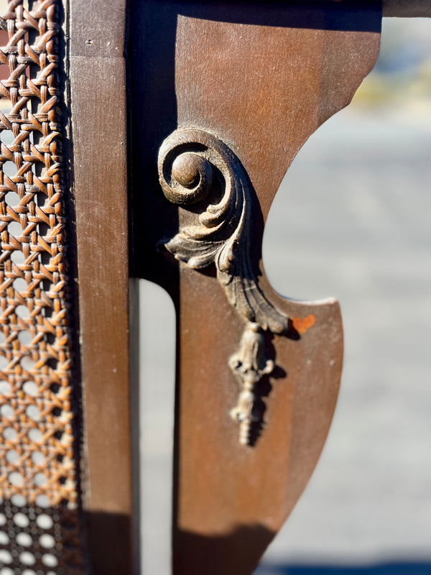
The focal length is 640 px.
Let me know the depth of the carved wood ornament at (x=223, y=249). Measure in meters. -> 0.290
What is the depth value of point (x=88, y=427), in meters? -> 0.317
camera to point (x=298, y=460) distance pls
Measure in meters. -> 0.328
What's the camera's distance to point (x=82, y=415), in meters? -> 0.320
Point (x=312, y=448) — depth, in meters? -> 0.327
What's the as-the-crow-flies distance from the carved wood ornament at (x=223, y=249) to point (x=82, y=415), in meters? -> 0.111
